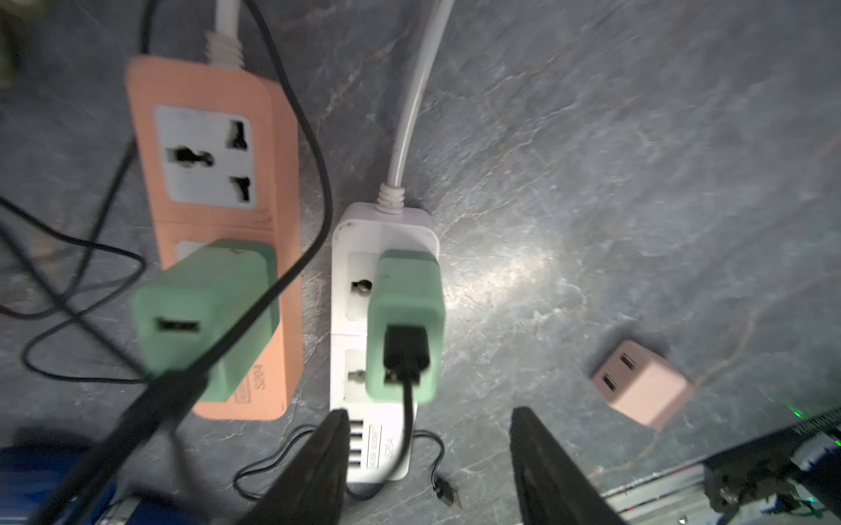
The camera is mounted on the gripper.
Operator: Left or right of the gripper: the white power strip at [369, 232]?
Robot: left
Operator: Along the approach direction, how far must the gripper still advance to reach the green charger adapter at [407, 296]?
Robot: 2.1 cm
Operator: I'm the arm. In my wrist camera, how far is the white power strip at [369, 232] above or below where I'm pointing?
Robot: up: 3.9 cm
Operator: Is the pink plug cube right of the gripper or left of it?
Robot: right
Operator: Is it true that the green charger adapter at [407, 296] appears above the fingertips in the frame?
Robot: yes
